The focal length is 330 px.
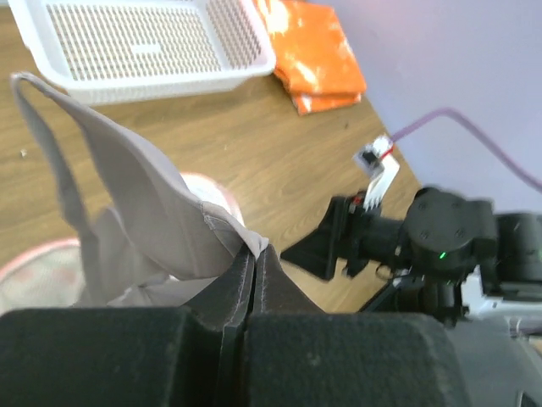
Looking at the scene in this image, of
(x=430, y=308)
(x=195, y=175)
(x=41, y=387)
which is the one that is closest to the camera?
(x=41, y=387)

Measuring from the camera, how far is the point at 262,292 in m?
0.088

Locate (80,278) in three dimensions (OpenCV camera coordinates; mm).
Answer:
(-249, 92, 426)

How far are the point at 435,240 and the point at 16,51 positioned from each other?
60.2cm

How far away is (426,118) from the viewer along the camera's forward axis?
75.4 cm

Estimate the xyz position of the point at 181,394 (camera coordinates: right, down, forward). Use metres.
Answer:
(-0.011, 0.022, 0.039)

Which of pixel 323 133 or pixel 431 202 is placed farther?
pixel 323 133

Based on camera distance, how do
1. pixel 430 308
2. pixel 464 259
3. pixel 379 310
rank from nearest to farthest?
1. pixel 464 259
2. pixel 430 308
3. pixel 379 310

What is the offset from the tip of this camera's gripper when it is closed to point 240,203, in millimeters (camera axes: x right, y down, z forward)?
(-50, -26, 418)

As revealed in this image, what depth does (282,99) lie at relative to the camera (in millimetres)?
686

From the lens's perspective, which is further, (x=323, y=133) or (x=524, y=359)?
(x=524, y=359)

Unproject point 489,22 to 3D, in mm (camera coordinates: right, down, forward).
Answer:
(395, -339, 601)

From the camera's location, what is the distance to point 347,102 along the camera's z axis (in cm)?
75.4

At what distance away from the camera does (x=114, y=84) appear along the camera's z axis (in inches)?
16.28

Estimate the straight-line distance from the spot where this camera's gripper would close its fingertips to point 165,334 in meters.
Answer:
0.116

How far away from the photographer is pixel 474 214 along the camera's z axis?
0.273 m

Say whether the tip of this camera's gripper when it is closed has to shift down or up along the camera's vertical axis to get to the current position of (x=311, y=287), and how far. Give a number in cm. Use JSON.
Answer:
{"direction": "down", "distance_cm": 12.0}

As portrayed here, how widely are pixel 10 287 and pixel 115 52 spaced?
0.386 m

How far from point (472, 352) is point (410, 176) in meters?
0.410

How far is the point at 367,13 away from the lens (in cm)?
75.5

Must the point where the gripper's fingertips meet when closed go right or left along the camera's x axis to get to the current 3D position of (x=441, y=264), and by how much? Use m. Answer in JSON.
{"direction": "right", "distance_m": 0.156}

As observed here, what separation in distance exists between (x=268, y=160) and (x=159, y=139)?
7.69 inches

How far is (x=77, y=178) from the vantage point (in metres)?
0.463

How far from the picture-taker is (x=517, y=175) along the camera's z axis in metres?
0.674

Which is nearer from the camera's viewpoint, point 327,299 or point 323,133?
point 327,299

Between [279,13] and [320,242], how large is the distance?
21.53 inches

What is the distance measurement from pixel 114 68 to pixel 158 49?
9.0cm
